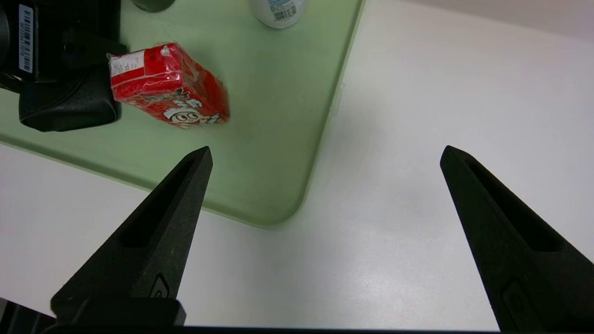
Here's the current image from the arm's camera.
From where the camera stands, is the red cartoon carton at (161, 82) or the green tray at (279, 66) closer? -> It looks like the red cartoon carton is nearer.
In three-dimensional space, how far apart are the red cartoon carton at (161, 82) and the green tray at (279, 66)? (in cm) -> They're about 11.4 centimeters apart.
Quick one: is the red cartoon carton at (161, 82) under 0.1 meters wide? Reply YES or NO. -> YES
